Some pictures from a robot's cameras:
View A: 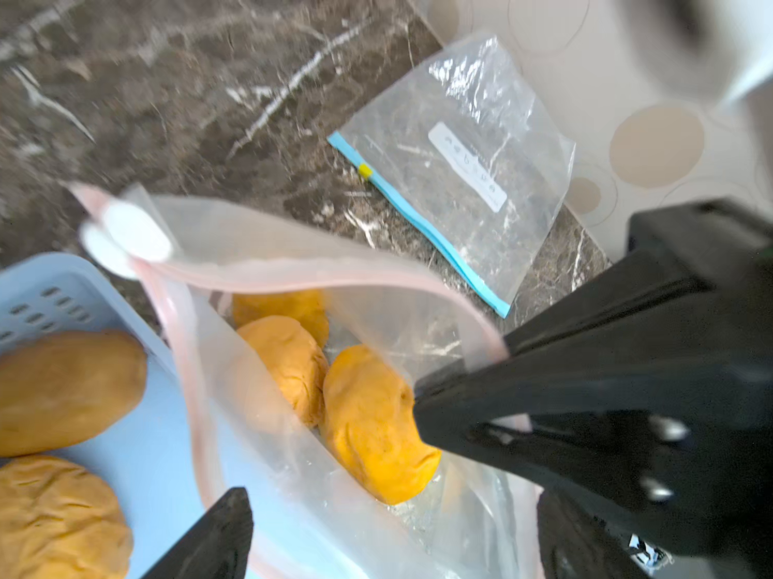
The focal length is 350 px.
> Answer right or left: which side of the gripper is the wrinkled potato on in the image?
left
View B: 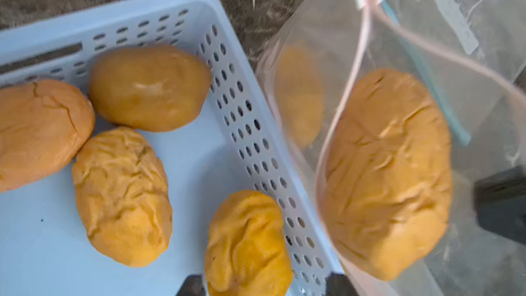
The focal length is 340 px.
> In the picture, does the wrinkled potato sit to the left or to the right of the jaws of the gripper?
right
